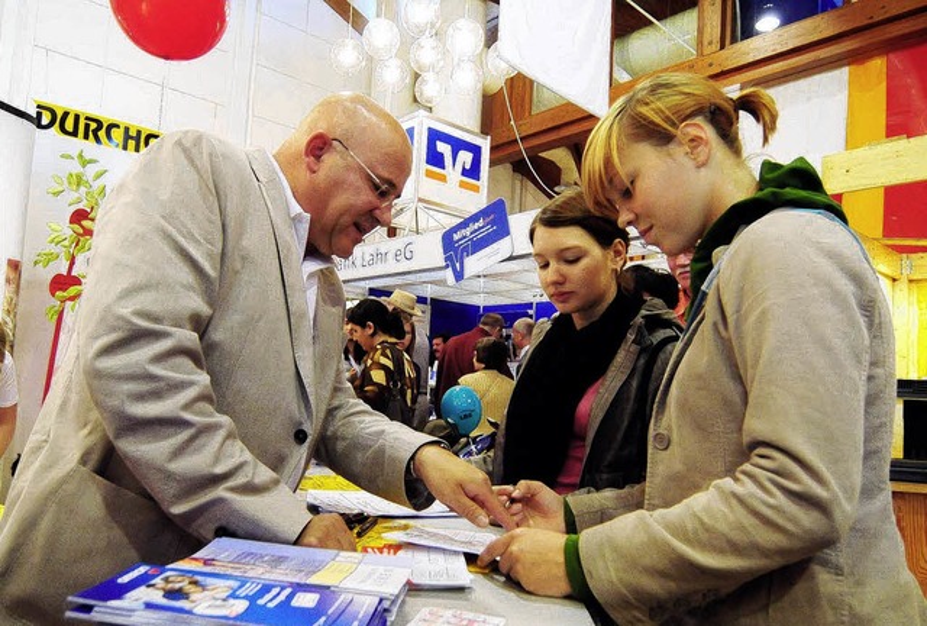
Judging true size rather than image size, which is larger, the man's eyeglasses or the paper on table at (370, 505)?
the paper on table
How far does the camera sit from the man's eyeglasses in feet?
5.6 ft
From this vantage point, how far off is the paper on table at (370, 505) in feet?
6.1 ft
